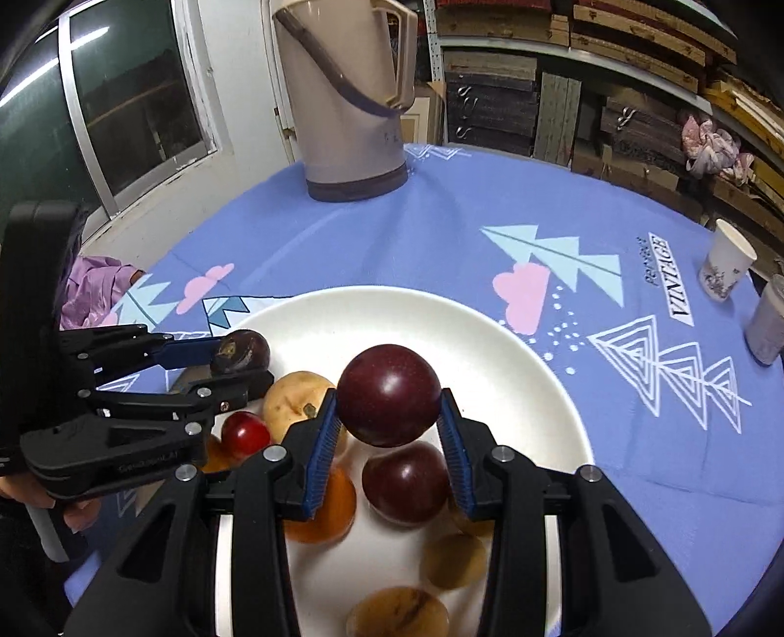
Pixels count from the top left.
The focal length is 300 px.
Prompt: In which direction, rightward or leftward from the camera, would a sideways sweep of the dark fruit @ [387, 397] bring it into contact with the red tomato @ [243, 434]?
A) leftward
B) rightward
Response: A) leftward

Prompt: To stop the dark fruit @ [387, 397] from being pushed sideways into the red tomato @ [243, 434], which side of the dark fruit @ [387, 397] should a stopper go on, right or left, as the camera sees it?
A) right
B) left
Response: B) left

